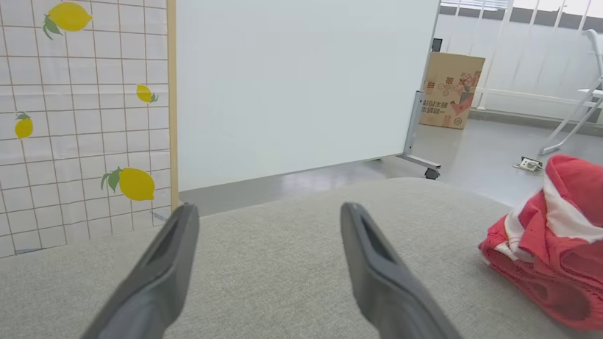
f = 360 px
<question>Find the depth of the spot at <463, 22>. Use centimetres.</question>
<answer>329.3 cm</answer>
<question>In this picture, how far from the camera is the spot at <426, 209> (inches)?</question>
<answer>19.2 in</answer>
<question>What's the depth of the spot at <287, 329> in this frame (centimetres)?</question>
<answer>23.9 cm</answer>
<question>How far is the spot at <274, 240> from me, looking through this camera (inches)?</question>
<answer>13.9 in</answer>
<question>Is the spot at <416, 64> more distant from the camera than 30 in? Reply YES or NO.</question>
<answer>YES</answer>
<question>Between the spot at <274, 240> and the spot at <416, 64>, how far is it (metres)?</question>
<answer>1.408 m</answer>
